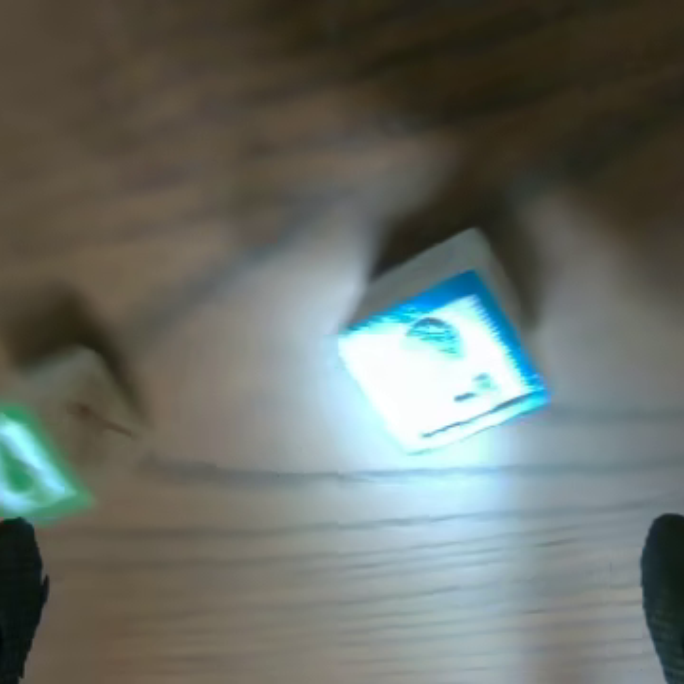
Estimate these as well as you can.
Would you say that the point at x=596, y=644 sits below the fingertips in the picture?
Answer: Yes.
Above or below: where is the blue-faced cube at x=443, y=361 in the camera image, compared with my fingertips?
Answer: The blue-faced cube at x=443, y=361 appears above the fingertips in the camera image.
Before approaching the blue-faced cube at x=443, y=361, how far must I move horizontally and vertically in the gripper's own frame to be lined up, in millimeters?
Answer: Shift 20 mm to the right and 21 mm up.
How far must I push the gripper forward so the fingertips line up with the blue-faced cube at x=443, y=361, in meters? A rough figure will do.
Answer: I'd say 0.03 m.
